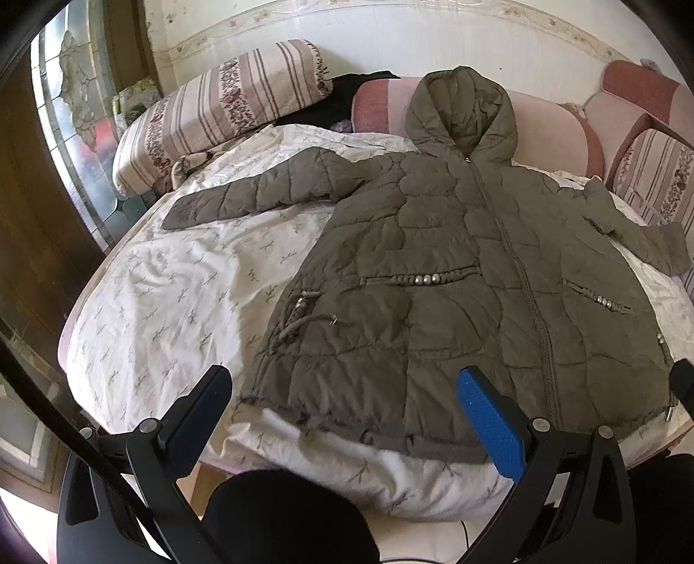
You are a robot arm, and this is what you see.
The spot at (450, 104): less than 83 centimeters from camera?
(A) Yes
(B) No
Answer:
(A)
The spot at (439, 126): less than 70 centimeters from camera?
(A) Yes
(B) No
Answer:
(A)
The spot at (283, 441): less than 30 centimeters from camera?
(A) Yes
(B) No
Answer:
(A)
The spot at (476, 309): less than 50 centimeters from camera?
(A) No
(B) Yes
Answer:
(B)
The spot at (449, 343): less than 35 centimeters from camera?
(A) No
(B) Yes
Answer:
(B)
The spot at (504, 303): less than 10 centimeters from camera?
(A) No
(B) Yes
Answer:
(A)
